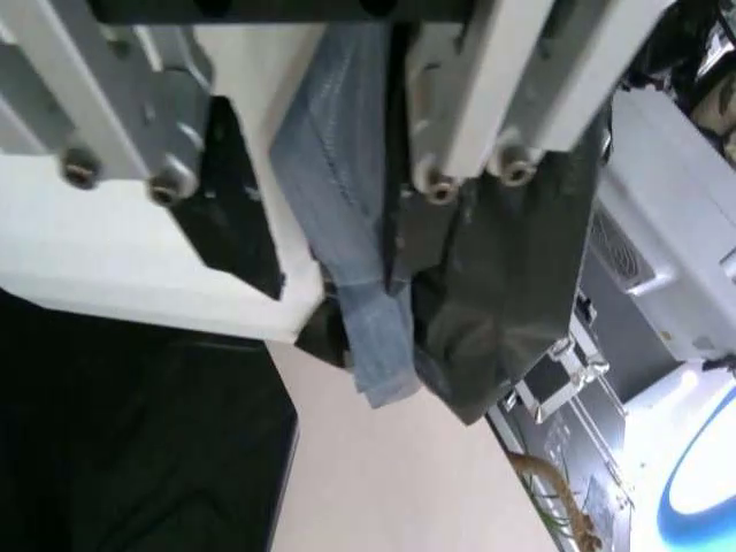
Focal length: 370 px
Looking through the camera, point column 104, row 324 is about 13.7 inches away.
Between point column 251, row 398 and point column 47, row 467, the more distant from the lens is point column 251, row 398.
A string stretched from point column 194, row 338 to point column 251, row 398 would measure 2.9 inches.
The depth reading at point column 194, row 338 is 14.9 inches.
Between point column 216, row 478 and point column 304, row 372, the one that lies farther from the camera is point column 304, row 372.
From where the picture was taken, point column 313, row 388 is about 19.9 inches away.
